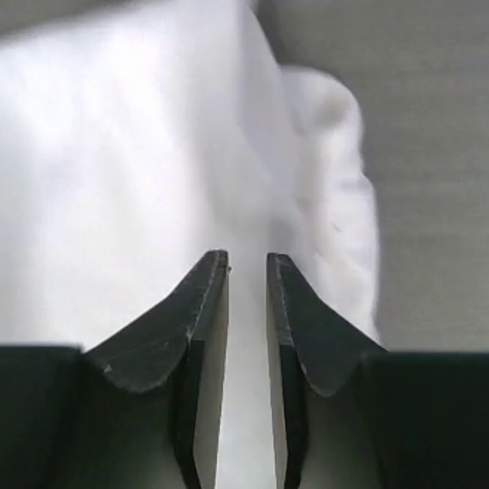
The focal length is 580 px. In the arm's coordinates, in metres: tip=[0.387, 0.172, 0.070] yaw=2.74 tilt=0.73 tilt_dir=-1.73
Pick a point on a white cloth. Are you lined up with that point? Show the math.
White cloth: at (26, 189)
Where the gripper would land if lowered vertically: (270, 234)
Offset right in the image ≈ -0.089 m
Offset up in the image ≈ 0.011 m
Image right, in the arm's axes = (cos(yaw), sin(yaw)) = (cos(2.74), sin(2.74)) = (-0.920, 0.391)
Image up, in the arm's axes = (-sin(yaw), cos(yaw)) = (-0.391, -0.920)
Move = offset right · image right + offset up · image up = -0.089 · (-0.920, 0.391) + 0.011 · (-0.391, -0.920) = (0.078, -0.045) m
Goal = tip + move = (0.387, 0.172) + (0.078, -0.045) = (0.465, 0.127) m
Distance to move = √(0.078² + (-0.045)²) = 0.090 m
Lined up (within 0.02 m)? 0.090 ≥ 0.02, so no
